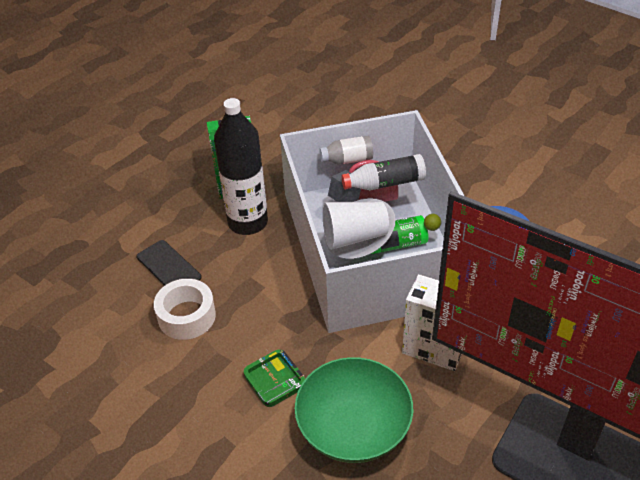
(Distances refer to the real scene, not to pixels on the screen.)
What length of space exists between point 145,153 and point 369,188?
0.606 metres

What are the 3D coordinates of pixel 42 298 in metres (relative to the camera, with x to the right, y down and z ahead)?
(-0.554, 0.117, 1.580)

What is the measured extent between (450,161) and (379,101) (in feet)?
0.927

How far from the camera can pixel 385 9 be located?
230.8 centimetres

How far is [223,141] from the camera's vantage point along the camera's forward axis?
151.8 centimetres

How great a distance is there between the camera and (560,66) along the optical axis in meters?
2.080

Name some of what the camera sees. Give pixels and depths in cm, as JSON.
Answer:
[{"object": "cup", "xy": [353, 222], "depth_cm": 148.8}]

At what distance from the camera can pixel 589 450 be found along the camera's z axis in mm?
1268

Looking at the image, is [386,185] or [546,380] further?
[386,185]

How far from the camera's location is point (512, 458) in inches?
50.98

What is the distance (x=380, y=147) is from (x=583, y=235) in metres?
0.467

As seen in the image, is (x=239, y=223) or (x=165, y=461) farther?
(x=239, y=223)

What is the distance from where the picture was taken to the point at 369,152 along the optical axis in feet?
5.436

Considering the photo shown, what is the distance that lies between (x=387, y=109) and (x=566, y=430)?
0.973m

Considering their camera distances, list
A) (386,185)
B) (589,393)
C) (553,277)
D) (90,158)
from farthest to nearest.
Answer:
(90,158), (386,185), (589,393), (553,277)

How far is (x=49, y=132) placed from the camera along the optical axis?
1.954m

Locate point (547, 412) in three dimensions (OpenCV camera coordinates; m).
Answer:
(0.389, 0.295, 1.352)

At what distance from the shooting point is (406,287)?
4.777ft
